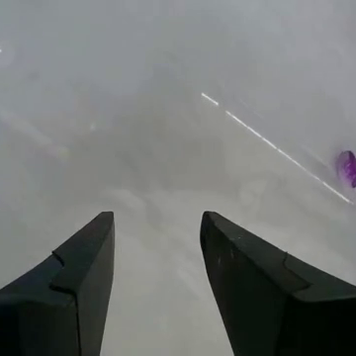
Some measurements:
The purple trinket seen at (x=351, y=167) lies roughly 162 millimetres from the fingertips.
